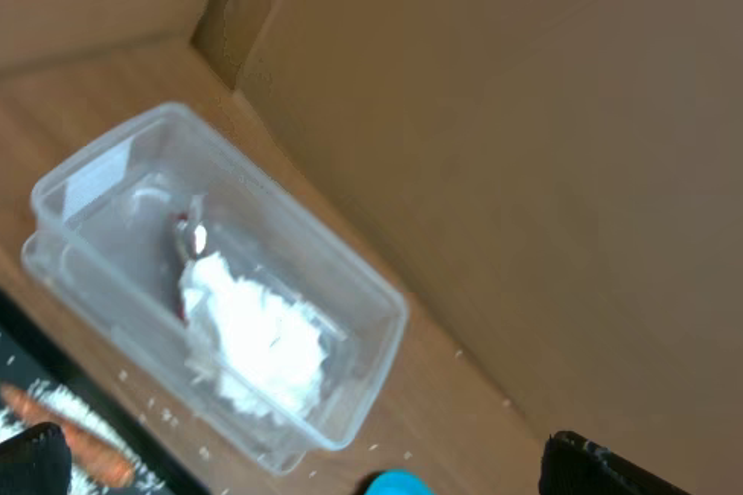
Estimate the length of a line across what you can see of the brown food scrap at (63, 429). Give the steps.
Actual span: about 12.0 cm
Endpoints: (8, 384), (128, 483)
Apparent span = sqrt((128 - 8)^2 + (483 - 384)^2) = 156 px
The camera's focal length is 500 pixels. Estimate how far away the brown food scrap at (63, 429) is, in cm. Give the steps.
Distance from the camera = focal length * actual span / apparent span = 500 * 12.0 / 156 = 38.5 cm
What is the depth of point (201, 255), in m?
0.472
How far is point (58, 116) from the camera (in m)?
0.524
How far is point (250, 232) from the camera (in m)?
0.545
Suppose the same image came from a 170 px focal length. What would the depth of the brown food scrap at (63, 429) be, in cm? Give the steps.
Distance from the camera = focal length * actual span / apparent span = 170 * 12.0 / 156 = 13.1 cm
